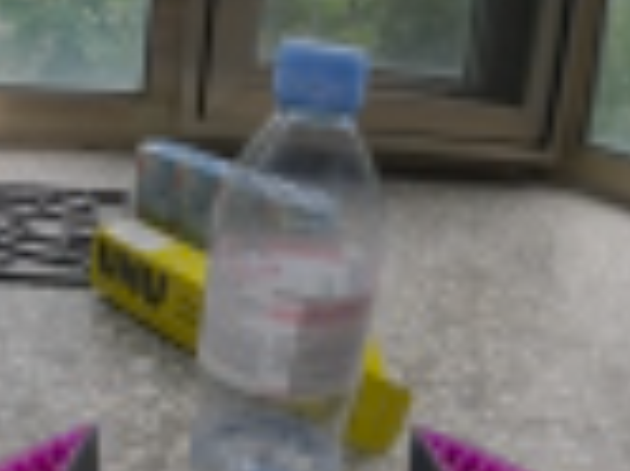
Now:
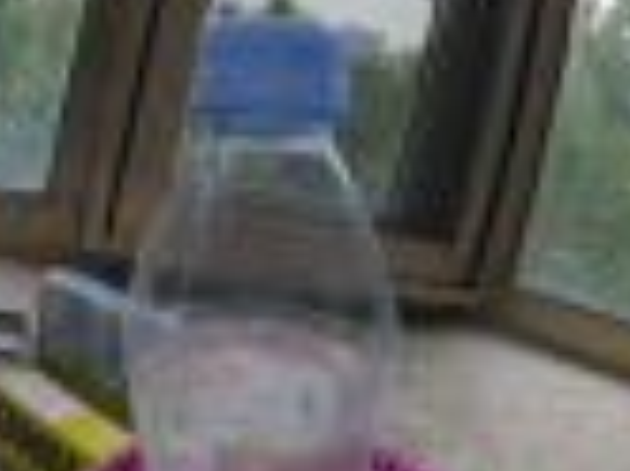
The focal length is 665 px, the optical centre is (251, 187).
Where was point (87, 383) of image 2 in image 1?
[179, 226]
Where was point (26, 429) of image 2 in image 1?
[126, 263]
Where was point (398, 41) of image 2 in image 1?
out of view
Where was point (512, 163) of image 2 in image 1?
[574, 28]
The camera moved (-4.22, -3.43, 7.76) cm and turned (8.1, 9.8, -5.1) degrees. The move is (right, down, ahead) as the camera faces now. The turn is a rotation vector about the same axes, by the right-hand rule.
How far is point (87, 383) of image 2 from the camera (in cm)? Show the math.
Match in image 1: (179, 226)
Lens distortion: too large to triangulate
Estimated depth ≈ 47.2 cm
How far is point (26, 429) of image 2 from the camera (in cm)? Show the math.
Match in image 1: (126, 263)
Lens distortion: too large to triangulate
Estimated depth ≈ 35.0 cm
